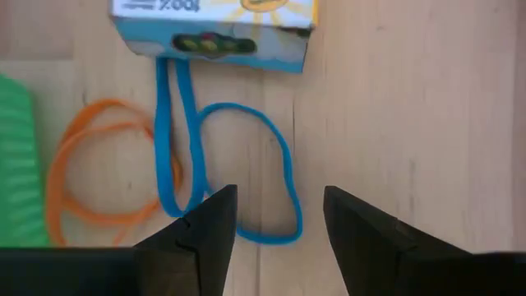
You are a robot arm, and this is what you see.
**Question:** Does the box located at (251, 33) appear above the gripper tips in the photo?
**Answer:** Yes

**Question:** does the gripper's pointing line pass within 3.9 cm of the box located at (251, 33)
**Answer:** No

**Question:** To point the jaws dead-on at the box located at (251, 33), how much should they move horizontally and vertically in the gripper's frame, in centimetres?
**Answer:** Left: 1.4 cm, then up: 6.1 cm

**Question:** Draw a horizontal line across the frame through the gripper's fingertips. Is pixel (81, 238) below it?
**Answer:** Yes

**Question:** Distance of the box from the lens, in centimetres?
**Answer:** Around 9.5 cm

